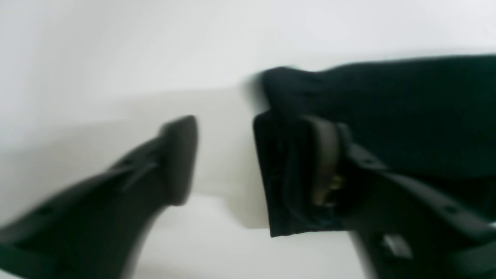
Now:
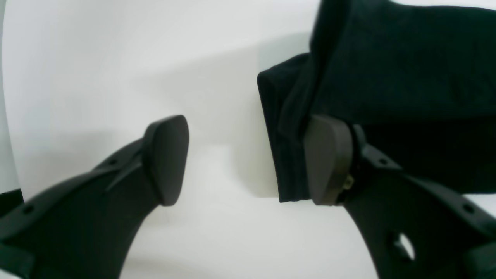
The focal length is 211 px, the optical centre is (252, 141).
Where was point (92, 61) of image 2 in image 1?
[44, 63]
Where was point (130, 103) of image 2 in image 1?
[94, 117]
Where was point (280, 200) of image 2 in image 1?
[271, 234]
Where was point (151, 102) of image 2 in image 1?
[120, 116]
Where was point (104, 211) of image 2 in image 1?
on the gripper
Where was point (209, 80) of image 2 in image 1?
[190, 94]
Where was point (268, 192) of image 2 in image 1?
[257, 223]
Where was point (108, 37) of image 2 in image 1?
[65, 36]
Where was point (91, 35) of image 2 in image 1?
[43, 32]
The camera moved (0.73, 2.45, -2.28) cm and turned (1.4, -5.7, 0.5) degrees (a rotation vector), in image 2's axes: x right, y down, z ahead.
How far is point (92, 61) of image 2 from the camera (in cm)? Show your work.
Match in image 1: (44, 63)
Lens distortion: small
With the camera's turn undone = (44, 63) rotated by (-1.4, 5.7, -0.5) degrees = (83, 77)
Parallax in y = 77 − 61 = 16 px
Pixels from centre = 77 − 141 = -64 px
Depth = (focal length × move down − pixels from centre × move ahead) / parallax = (211 × 2.45 − (-64) × (-2.28)) / 16 = (516.95 − 145.92) / 16 = 371.03 / 16 = 23.2 cm
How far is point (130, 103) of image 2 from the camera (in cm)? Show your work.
Match in image 1: (94, 117)
Lens distortion: small
With the camera's turn undone = (94, 117) rotated by (-1.4, 5.7, -0.5) degrees = (125, 125)
Parallax in y = 125 − 103 = 22 px
Pixels from centre = 125 − 141 = -16 px
Depth = (focal length × move down − pixels from centre × move ahead) / parallax = (211 × 2.45 − (-16) × (-2.28)) / 22 = (516.95 − 36.48) / 22 = 480.47 / 22 = 21.8 cm
